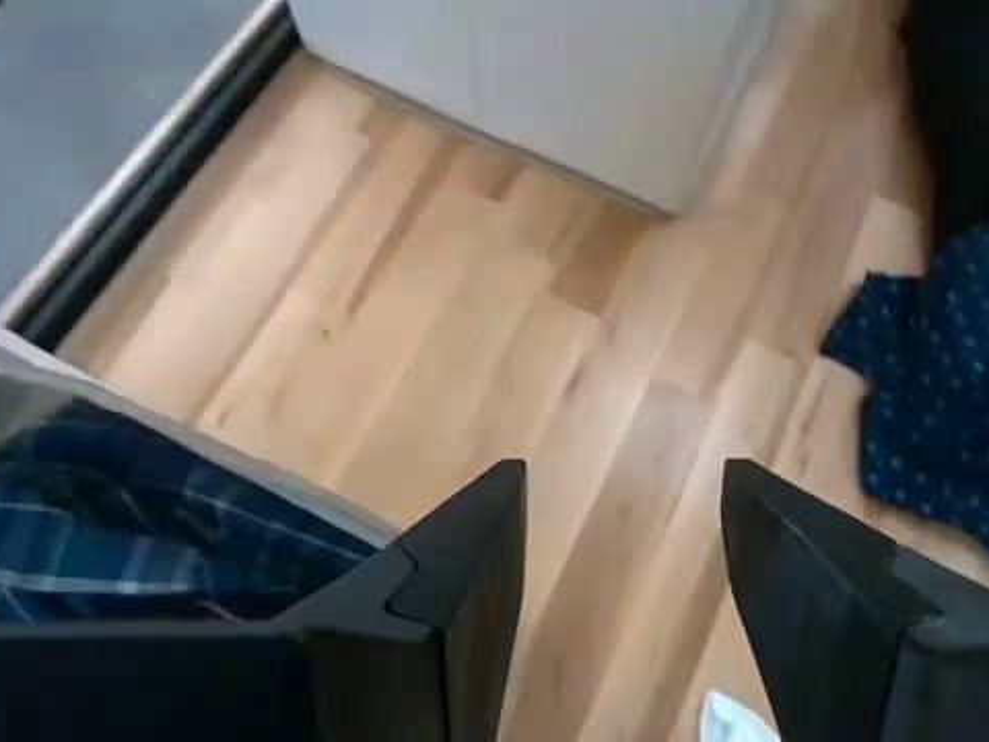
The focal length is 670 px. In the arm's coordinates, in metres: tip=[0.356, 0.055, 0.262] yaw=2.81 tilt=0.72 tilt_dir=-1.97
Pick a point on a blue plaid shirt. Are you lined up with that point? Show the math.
Blue plaid shirt: at (85, 547)
Spot straight below the gripper: (564, 592)
Gap right in the picture ≈ -0.207 m
Gap up in the picture ≈ 0.013 m
Picture right, in the arm's axes = (cos(yaw), sin(yaw)) = (cos(2.81), sin(2.81)) = (-0.946, 0.326)
Picture up, in the arm's axes = (-sin(yaw), cos(yaw)) = (-0.326, -0.946)
Move = gap right * picture right + gap up * picture up = -0.207 * (-0.946, 0.326) + 0.013 * (-0.326, -0.946) = (0.192, -0.080) m
Goal = tip + move = (0.356, 0.055) + (0.192, -0.080) = (0.548, -0.025) m
Distance to move = sqrt(0.192^2 + (-0.080)^2) = 0.208 m
Lined up (within 0.02 m)? 0.208 >= 0.02, so no
